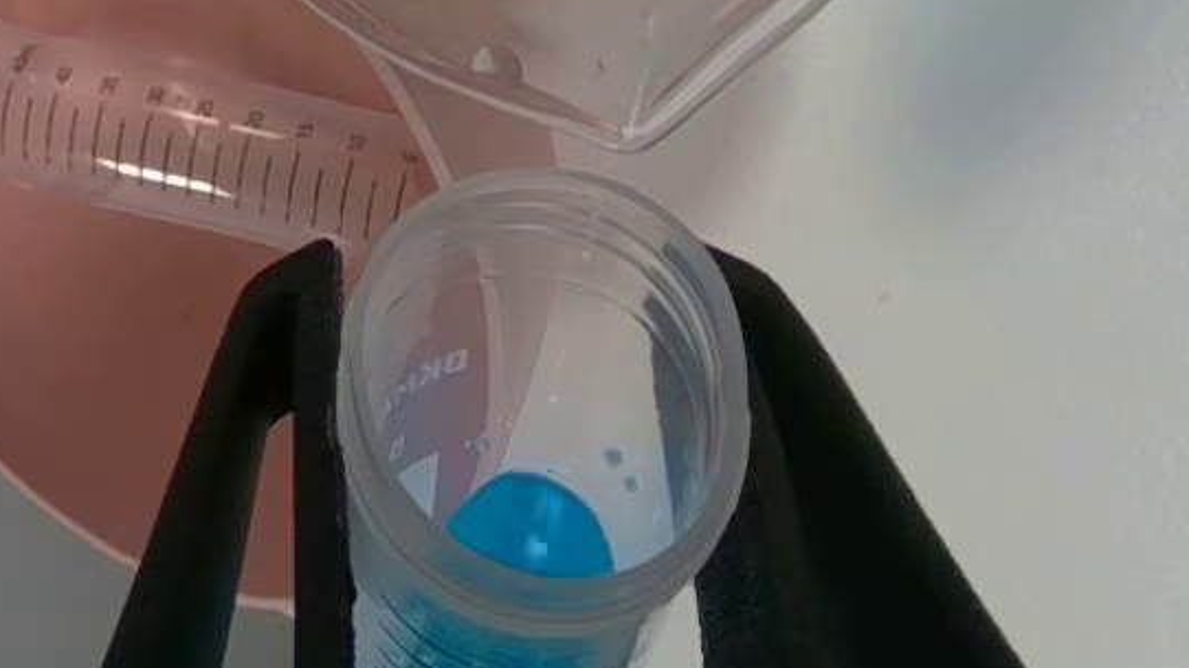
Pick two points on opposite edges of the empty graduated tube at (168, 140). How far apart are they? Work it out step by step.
Physical size ≈ 2.9 cm
Endpoints: (151, 215), (186, 63)
Size in pixels = √((186 − 151)² + (215 − 63)²) = 156 px
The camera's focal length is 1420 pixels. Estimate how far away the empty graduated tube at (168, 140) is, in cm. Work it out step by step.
Depth = focal length × physical size / size in pixels = 1420 × 2.9 / 156 = 26.4 cm
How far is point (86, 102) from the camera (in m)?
0.259
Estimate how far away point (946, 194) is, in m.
0.240
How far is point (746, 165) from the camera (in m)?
0.258
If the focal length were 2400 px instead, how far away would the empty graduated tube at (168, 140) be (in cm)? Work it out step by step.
Depth = focal length × physical size / size in pixels = 2400 × 2.9 / 156 = 44.6 cm
